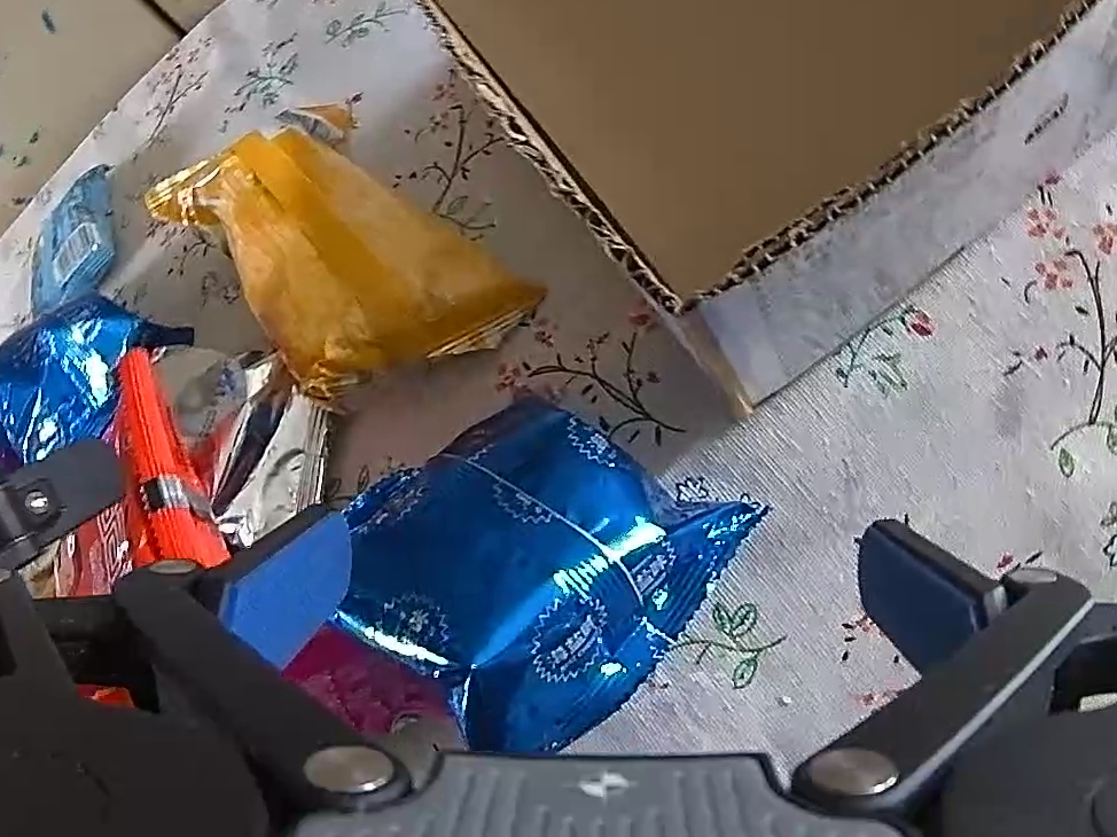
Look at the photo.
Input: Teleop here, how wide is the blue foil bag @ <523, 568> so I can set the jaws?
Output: 6.9cm
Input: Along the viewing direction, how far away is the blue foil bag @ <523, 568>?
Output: 16.9cm
